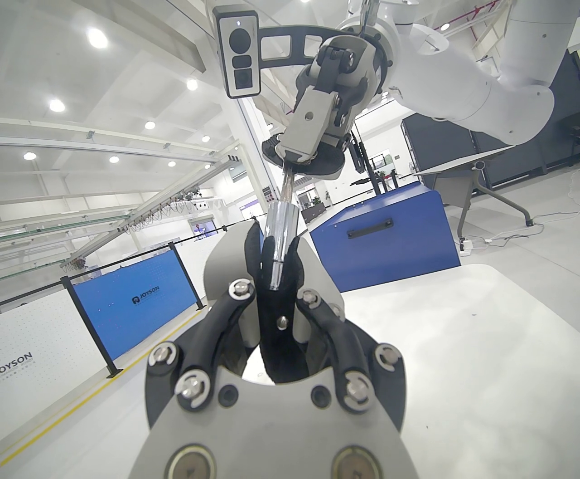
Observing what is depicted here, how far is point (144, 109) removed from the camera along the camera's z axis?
4.033 meters

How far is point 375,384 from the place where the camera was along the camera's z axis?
65 millimetres

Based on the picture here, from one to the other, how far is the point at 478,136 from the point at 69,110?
625.1 centimetres

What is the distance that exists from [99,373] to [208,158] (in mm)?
5224

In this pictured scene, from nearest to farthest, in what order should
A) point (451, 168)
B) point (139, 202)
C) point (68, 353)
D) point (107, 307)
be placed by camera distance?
point (451, 168) → point (68, 353) → point (107, 307) → point (139, 202)

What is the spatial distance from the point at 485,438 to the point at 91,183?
22.447ft

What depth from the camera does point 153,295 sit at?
9.827 ft

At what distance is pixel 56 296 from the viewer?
2.048 meters

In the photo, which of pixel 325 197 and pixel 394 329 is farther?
pixel 325 197

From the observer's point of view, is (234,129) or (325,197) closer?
(234,129)

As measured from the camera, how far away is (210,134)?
5613mm

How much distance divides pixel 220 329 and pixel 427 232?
2.296 ft

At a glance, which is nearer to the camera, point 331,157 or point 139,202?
point 331,157

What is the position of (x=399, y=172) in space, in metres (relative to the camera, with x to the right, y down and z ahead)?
(3.086, -1.790, 5.396)

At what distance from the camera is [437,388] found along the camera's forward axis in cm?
28.1

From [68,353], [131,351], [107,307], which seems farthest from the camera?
[131,351]

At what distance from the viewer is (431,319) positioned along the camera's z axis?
41.9cm

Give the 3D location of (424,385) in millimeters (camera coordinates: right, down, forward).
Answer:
(209, 201, 293)

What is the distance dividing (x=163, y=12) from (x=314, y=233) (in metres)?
4.302

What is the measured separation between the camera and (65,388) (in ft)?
6.267

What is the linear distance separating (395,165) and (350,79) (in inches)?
253.52

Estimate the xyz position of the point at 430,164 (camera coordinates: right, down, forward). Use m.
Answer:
(2.373, -1.225, 3.271)

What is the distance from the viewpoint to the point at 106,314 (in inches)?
94.36
